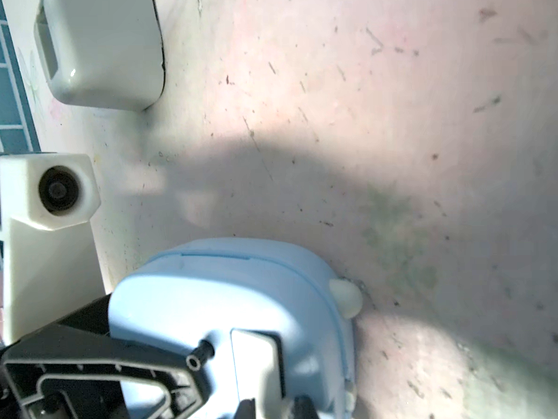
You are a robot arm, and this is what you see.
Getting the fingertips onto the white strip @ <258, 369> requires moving 3 mm to the left, 7 mm up and 9 mm forward.
